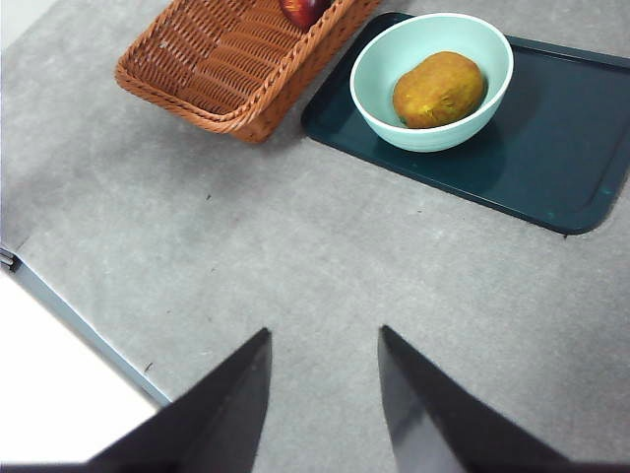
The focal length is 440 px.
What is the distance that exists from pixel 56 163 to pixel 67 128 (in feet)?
0.17

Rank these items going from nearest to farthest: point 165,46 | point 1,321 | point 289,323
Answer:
point 289,323 < point 1,321 < point 165,46

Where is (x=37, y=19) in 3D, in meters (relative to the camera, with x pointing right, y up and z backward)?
(-0.439, 0.333, -0.681)

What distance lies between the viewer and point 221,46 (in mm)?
507

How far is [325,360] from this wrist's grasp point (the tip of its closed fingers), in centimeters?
20.7

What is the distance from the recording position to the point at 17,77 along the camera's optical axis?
61.9 cm

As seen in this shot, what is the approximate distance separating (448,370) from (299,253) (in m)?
0.14

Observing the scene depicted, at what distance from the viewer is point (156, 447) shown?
69 mm

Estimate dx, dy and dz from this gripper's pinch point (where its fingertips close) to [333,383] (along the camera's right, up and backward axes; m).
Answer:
(0.006, -0.075, -0.189)

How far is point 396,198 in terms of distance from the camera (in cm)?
36.7

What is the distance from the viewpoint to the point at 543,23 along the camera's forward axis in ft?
1.33

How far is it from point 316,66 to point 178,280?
24.4cm

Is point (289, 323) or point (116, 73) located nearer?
point (289, 323)

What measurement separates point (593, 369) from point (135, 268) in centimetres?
36.7

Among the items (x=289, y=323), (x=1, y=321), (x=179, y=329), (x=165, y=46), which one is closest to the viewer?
(x=289, y=323)

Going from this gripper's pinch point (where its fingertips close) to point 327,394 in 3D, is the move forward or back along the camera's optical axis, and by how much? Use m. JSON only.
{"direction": "forward", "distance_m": 0.187}

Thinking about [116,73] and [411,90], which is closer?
[411,90]

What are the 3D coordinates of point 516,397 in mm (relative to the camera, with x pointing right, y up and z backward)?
(120, -101, -278)

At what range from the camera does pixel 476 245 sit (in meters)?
0.33

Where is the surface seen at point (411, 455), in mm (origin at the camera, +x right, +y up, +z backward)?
(18, -45, -91)

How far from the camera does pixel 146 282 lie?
397 mm

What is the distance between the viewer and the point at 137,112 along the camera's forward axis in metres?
0.51

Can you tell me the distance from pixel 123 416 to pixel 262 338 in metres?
0.29

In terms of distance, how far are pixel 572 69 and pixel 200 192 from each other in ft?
1.13

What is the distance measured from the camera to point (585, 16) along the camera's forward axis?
396mm

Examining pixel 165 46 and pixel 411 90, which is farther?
pixel 165 46

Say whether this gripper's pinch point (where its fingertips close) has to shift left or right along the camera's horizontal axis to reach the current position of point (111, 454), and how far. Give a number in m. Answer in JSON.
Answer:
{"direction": "left", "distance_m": 0.033}
